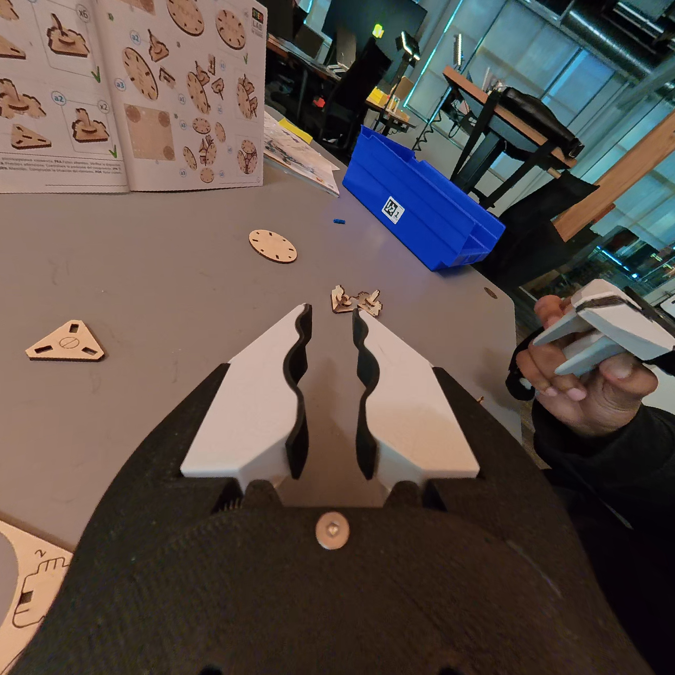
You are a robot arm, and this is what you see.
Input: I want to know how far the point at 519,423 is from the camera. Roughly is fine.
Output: About 13in.
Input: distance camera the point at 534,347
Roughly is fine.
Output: About 10in.
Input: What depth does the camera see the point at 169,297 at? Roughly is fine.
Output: About 8in.
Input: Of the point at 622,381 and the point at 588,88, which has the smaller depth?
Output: The point at 622,381.
